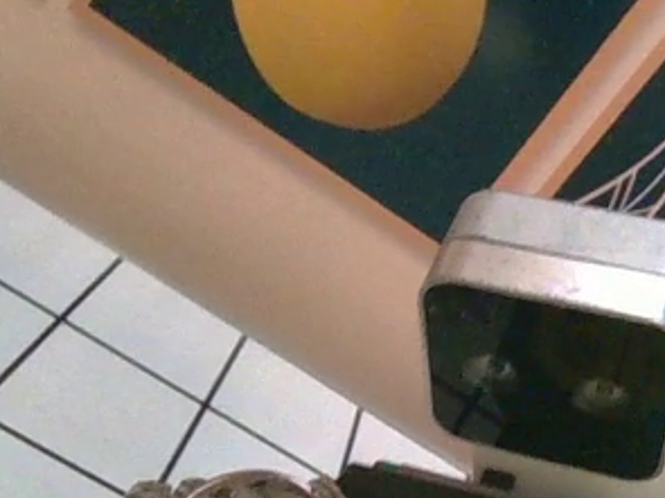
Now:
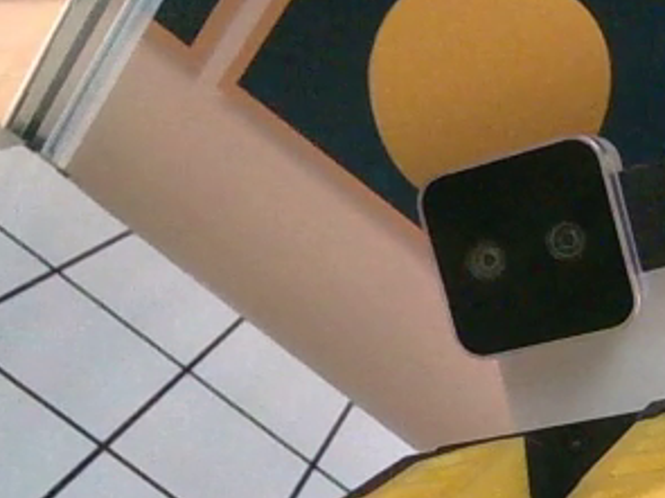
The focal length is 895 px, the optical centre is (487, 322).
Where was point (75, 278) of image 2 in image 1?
out of view
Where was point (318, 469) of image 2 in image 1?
[212, 409]
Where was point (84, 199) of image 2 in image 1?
out of view
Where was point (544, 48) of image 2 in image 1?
out of view
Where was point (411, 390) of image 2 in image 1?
[309, 317]
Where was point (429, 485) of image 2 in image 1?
moved
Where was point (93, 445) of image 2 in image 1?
out of view
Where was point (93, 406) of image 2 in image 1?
out of view
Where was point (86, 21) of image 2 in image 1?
out of view
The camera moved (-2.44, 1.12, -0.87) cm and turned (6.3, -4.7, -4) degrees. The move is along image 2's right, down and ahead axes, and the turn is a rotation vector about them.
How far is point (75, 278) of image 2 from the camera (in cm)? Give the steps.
Same point in image 1: out of view, so can't triangulate
Estimated depth ≈ 55.7 cm
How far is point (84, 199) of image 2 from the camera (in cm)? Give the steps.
Same point in image 1: out of view, so can't triangulate
Estimated depth ≈ 62.8 cm
